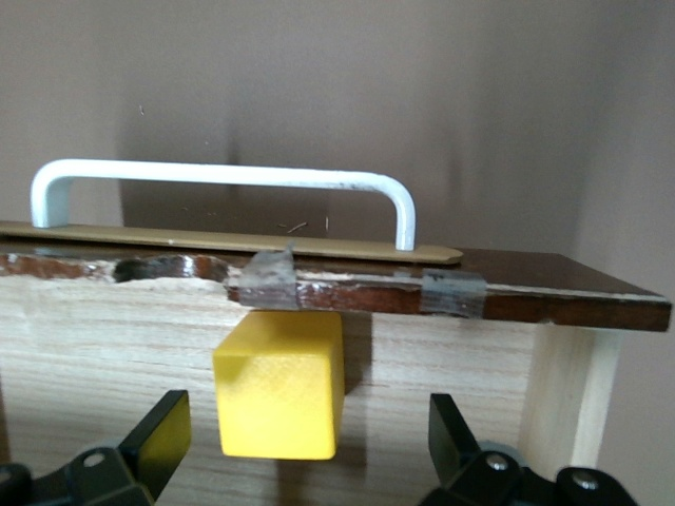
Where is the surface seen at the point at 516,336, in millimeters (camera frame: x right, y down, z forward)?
(86, 40, 199)

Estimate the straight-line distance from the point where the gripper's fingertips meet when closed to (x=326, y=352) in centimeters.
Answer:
2.1

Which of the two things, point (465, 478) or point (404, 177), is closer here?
point (465, 478)

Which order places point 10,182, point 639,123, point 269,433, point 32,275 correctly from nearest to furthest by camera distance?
point 32,275
point 269,433
point 639,123
point 10,182

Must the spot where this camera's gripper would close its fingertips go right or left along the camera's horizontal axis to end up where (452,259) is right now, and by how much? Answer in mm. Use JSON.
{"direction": "right", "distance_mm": 54}

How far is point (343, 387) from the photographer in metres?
0.205

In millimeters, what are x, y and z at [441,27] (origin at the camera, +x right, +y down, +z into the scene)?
(69, -155, 277)

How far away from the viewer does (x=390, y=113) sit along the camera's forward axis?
294 millimetres

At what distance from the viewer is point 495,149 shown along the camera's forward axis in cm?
29.2

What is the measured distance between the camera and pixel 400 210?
0.159m

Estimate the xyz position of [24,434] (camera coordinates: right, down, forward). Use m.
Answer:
(-0.188, 0.108, 0.242)

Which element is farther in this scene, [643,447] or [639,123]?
[643,447]

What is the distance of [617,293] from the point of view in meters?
0.127

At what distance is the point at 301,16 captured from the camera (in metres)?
0.286

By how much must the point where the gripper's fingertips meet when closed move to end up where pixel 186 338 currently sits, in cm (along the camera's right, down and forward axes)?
(-7.1, -1.5, 5.2)

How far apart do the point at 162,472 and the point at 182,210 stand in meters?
0.240

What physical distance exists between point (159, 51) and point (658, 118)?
358 millimetres

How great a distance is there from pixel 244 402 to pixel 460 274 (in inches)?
4.08

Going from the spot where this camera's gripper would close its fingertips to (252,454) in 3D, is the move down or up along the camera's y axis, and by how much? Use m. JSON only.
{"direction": "down", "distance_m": 0.028}

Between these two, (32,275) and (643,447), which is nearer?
(32,275)

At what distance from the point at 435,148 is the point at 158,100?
213 millimetres

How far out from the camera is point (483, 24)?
10.78 inches

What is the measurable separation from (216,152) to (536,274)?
25.2cm

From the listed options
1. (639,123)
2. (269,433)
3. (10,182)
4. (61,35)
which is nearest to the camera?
(269,433)

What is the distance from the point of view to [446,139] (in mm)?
294

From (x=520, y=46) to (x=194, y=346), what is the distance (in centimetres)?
28.2

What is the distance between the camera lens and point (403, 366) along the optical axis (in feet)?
0.685
